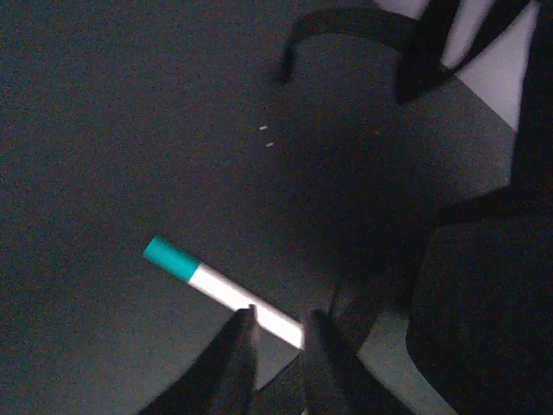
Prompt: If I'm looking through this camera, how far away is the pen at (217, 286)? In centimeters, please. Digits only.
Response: 21

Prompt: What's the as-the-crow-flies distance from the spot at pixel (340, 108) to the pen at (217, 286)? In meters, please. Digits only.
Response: 0.18

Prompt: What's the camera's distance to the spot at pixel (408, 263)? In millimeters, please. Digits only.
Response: 270

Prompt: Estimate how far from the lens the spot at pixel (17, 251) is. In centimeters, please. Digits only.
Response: 17

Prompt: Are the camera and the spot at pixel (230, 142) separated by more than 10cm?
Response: yes

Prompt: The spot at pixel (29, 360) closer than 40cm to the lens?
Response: yes

